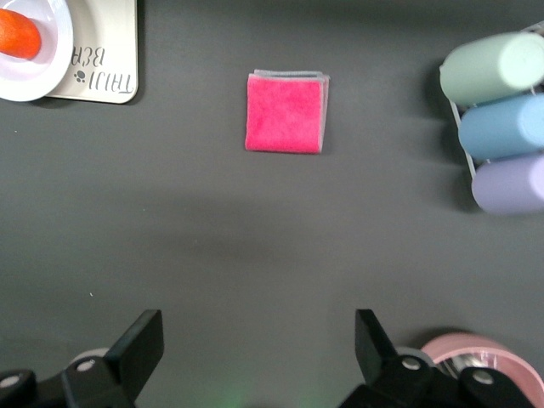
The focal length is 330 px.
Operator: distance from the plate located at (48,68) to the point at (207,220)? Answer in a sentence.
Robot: I'd say 37.5 cm.
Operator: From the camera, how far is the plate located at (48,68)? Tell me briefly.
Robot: Around 55.5 cm.
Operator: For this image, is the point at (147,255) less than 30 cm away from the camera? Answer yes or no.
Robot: no
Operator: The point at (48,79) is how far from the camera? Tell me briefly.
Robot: About 55.9 cm.
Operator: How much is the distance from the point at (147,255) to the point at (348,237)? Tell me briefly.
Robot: 37.0 cm
